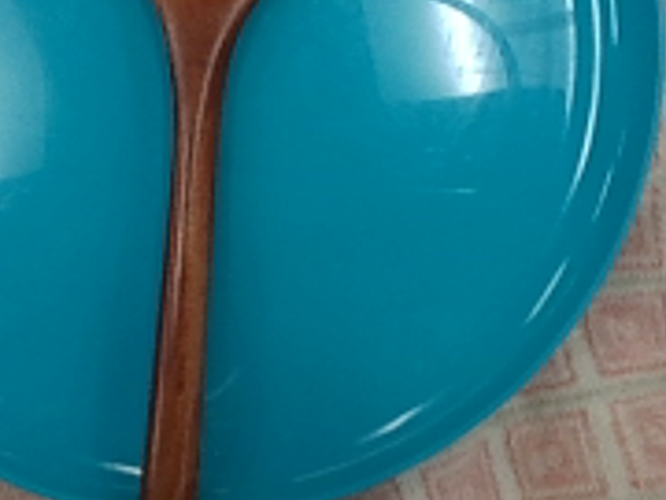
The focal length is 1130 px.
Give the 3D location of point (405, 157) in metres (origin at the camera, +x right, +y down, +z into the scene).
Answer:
(0.014, -0.018, 0.222)

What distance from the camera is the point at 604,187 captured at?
0.220 metres

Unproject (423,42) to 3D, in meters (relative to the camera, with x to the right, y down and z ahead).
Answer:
(0.018, -0.041, 0.220)

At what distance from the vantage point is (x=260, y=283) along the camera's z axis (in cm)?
22.1

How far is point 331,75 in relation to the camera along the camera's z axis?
219mm

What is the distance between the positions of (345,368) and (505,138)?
55 mm

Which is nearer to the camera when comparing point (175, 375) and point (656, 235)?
point (175, 375)

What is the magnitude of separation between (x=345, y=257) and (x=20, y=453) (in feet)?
0.239

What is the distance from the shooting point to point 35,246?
0.218m

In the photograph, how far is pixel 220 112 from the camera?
0.692ft

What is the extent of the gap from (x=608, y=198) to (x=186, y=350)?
85mm

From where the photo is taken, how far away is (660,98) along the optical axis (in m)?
0.217

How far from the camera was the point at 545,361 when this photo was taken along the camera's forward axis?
0.724 ft

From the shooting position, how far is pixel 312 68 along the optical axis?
21.9 centimetres

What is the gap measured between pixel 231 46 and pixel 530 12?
0.192 feet

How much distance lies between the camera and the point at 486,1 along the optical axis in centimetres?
22.0

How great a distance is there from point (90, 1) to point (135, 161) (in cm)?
3.2

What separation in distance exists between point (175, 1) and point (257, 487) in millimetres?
93

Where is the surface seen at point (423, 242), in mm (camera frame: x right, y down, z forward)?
(18, -1, 223)

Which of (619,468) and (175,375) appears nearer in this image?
(175,375)
